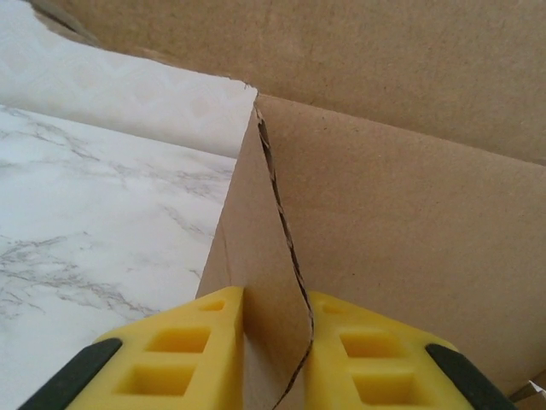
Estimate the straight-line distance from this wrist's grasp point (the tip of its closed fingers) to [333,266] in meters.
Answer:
0.054

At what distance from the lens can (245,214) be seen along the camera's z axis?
0.308 ft

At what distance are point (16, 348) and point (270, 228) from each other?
8.49 inches

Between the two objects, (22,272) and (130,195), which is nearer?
(22,272)

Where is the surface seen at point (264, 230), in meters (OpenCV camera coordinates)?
(-0.002, 0.007, 0.083)

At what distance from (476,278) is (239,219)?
0.439 ft

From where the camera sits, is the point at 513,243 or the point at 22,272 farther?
the point at 22,272

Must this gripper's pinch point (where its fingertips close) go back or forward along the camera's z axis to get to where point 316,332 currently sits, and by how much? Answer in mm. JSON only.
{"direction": "back", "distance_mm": 28}

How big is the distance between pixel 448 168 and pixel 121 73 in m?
0.353

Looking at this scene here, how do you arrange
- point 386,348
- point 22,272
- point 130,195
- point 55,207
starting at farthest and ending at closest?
point 130,195 > point 55,207 > point 22,272 > point 386,348

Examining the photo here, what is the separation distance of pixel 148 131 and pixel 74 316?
0.246 meters

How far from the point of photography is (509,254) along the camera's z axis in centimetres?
16.0

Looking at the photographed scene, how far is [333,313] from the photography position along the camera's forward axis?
3.02 inches

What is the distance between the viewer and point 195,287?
0.276 meters

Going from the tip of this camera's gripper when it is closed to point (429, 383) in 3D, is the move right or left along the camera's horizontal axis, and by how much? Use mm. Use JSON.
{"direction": "right", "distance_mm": 24}

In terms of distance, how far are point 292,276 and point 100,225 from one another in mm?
268

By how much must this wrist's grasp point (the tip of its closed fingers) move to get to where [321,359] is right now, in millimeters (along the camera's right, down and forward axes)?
(8, -2, -36)

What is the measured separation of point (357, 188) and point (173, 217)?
23.9 cm

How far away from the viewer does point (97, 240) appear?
27.8cm

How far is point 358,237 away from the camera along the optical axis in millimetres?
137

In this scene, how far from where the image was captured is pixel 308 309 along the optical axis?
0.220ft

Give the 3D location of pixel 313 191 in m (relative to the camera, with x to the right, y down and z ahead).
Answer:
(0.015, -0.004, 0.120)

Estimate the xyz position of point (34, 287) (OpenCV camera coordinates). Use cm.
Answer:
(-16.7, 5.9, 23.3)

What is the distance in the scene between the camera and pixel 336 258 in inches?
5.55

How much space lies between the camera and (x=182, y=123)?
1.340 feet

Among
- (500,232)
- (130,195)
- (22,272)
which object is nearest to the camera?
(500,232)

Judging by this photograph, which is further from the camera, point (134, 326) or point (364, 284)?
point (364, 284)
